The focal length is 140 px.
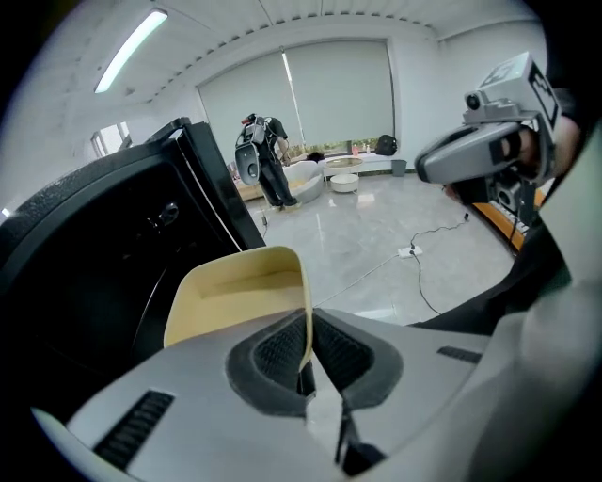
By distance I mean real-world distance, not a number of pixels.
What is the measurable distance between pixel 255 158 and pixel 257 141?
18.4 cm

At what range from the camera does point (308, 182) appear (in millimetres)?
2093

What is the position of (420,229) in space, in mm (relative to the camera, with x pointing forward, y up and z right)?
(1284, 120, 1273)

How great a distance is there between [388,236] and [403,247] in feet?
0.619

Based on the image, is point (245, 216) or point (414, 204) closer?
point (245, 216)

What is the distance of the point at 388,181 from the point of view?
2.256 m

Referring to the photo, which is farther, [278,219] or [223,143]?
[223,143]

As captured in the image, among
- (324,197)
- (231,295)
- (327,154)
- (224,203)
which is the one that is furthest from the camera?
(327,154)

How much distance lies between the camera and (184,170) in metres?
0.169

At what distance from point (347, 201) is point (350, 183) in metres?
0.330

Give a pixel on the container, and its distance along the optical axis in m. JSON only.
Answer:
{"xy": [236, 293], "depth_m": 0.151}

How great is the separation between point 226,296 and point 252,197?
8.886 ft

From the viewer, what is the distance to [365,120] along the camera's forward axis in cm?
202.6

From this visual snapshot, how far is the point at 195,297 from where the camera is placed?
0.481ft

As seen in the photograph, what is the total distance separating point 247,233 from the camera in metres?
0.282

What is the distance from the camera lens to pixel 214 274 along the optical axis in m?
0.151

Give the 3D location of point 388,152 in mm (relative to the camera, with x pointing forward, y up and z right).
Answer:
(2185, 1635, 1581)

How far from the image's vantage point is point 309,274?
1.205 m
